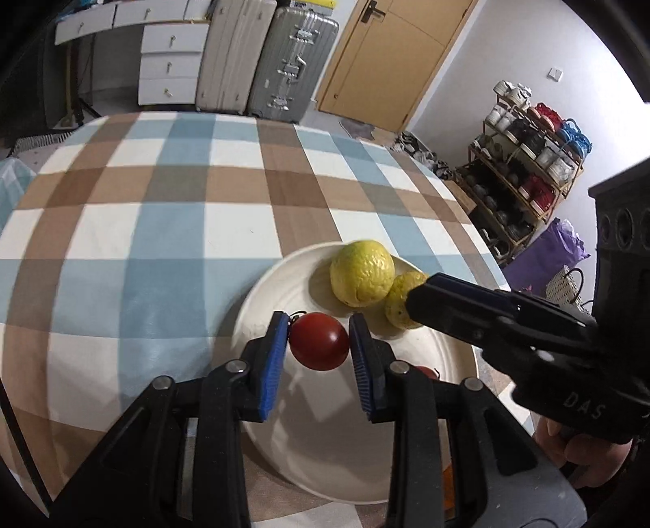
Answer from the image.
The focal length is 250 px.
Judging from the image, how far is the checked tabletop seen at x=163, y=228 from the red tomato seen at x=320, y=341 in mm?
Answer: 216
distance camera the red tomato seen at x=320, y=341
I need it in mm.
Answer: 105
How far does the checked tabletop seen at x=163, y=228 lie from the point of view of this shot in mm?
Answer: 227
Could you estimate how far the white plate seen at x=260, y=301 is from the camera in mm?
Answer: 192
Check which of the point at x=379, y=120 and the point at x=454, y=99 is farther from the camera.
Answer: point at x=379, y=120
